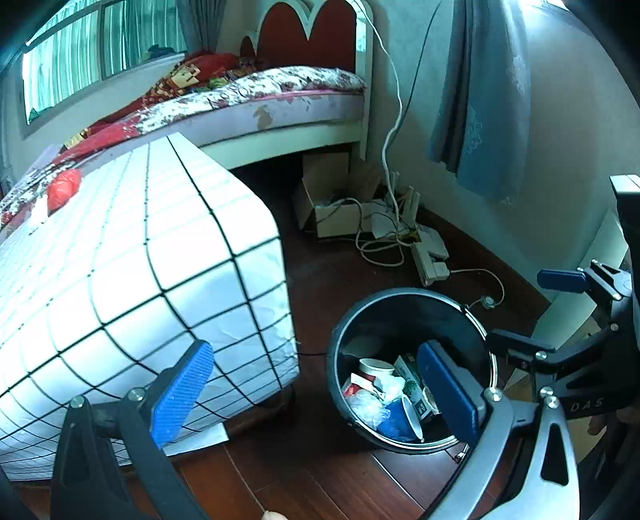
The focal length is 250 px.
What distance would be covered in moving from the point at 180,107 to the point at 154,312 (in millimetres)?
634

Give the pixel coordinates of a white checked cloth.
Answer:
[132, 255]

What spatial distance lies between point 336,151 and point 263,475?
1.073 meters

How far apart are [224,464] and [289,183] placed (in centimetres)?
104.4

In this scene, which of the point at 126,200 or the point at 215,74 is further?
the point at 215,74

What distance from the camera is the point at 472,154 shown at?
0.441m

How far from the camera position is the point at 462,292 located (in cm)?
64.0

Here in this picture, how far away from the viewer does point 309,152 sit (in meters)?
0.878

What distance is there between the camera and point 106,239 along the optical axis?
13.6 centimetres

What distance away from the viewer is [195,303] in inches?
5.23

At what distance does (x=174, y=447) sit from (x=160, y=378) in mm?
361

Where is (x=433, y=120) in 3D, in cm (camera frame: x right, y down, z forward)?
(40.4, -50.9, 63.1)

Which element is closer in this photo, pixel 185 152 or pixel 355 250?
pixel 185 152

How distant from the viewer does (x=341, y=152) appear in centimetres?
91.1

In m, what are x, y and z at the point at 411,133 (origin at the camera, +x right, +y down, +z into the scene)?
(0.358, -0.504, 0.729)

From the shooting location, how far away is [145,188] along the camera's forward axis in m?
0.196

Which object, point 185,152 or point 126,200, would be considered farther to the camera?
point 185,152

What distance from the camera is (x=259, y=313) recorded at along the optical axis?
174 mm
